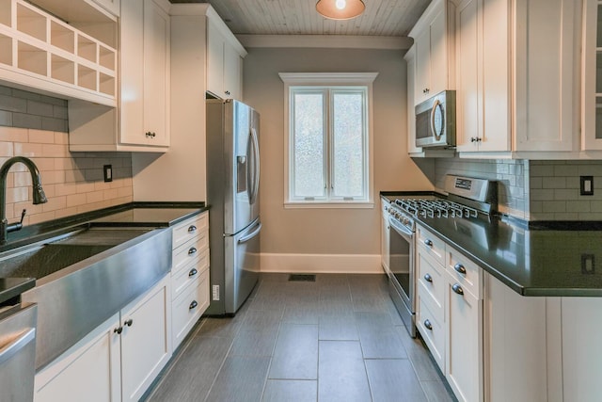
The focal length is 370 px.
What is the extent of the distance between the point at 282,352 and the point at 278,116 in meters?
2.65

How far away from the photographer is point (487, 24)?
2.19m

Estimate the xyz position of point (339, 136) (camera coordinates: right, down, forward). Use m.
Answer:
(0.45, -0.76, 4.30)

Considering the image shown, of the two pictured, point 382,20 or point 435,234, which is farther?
point 382,20

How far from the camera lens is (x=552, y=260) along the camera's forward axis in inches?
59.2

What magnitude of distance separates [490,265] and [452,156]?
2.07 meters

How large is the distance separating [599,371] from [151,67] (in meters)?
3.08

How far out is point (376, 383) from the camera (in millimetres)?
2168

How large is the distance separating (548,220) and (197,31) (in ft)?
9.50

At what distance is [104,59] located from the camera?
7.48 feet

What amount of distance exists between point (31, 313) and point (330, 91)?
377 cm

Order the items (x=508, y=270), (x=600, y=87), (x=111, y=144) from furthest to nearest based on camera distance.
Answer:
(x=111, y=144) > (x=600, y=87) > (x=508, y=270)

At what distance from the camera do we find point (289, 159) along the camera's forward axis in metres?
4.27

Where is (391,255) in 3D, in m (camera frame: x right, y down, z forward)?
(0.86, 0.52, 3.47)

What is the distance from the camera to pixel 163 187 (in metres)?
3.07

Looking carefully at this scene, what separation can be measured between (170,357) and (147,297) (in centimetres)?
58

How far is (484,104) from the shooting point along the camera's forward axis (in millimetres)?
2262

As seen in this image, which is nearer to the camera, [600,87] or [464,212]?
[600,87]

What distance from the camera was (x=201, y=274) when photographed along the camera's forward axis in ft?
9.62

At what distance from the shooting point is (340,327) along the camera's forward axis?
2.91 m

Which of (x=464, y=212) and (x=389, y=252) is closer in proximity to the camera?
(x=464, y=212)

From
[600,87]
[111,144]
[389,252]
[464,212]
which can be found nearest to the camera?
[600,87]

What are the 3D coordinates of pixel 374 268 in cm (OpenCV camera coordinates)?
(86, 79, 430)
